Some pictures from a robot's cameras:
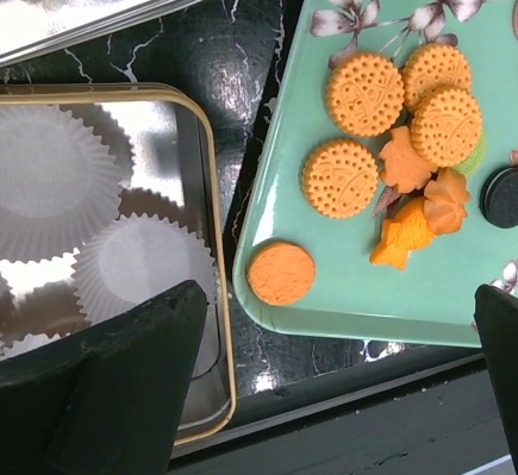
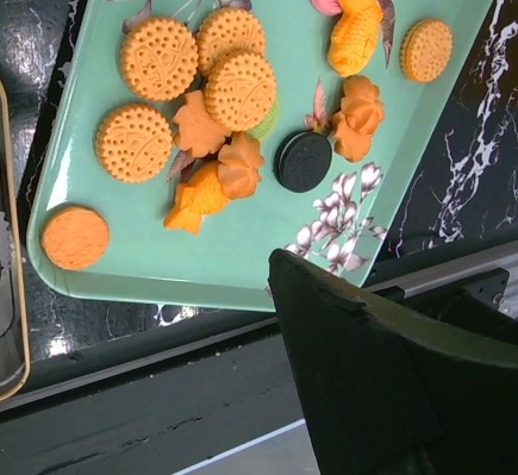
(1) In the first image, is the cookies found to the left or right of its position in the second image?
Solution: right
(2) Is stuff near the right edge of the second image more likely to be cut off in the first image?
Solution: yes
